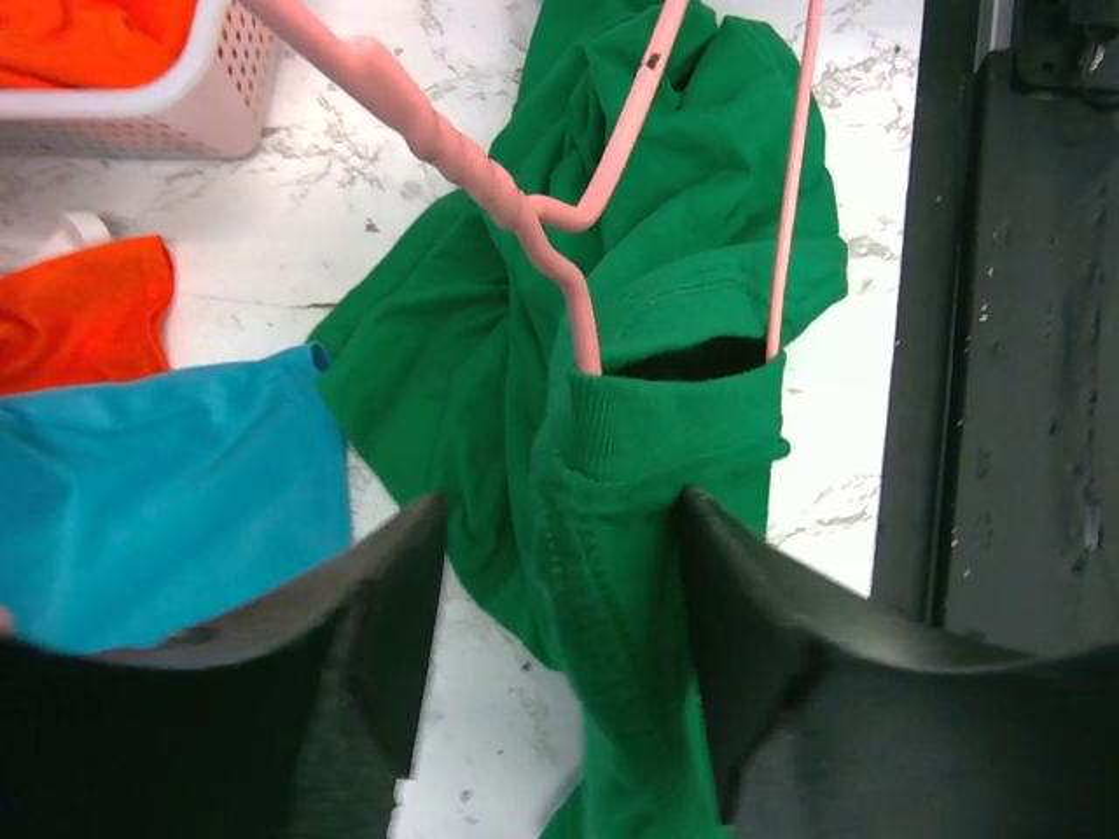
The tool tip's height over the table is 21.4 cm.
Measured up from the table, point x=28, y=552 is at 2.8 cm.
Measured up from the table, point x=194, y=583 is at 1.5 cm.
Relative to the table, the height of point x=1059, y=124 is 0.0 cm.
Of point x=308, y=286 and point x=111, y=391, point x=308, y=286 is lower.
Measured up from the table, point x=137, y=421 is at 2.0 cm.
